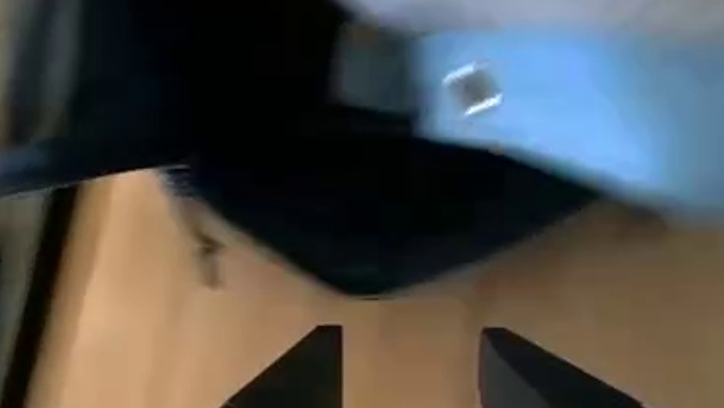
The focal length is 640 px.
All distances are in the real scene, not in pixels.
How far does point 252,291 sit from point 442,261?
0.126 metres

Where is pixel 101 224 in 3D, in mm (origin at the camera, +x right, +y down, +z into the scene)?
(-181, 15, 436)

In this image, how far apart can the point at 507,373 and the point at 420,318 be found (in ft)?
0.495

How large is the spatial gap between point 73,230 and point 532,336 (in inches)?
14.85

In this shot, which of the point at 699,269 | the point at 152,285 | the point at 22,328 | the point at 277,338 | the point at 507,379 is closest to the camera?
the point at 507,379

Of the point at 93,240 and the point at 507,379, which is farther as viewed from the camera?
the point at 93,240

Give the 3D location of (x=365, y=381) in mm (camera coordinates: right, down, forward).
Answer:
(1, 70, 245)

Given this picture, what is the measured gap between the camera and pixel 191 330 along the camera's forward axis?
0.333m

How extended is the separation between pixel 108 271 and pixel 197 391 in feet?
0.443

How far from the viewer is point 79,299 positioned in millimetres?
432

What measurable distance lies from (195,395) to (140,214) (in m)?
0.137

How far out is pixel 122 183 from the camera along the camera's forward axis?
0.430 meters

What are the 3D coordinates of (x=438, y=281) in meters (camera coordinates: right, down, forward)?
(0.028, 0.029, 0.235)

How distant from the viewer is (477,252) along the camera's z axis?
20.9cm

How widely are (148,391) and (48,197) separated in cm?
21.6

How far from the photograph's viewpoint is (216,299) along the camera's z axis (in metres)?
0.325

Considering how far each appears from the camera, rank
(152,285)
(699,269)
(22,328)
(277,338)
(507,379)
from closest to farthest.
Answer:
(507,379), (699,269), (277,338), (152,285), (22,328)

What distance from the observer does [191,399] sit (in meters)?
0.318

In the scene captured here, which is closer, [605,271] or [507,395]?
[507,395]

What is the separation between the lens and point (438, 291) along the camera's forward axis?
0.234 m

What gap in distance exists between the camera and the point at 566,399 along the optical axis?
0.252 feet

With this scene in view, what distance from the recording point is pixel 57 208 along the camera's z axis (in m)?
0.475
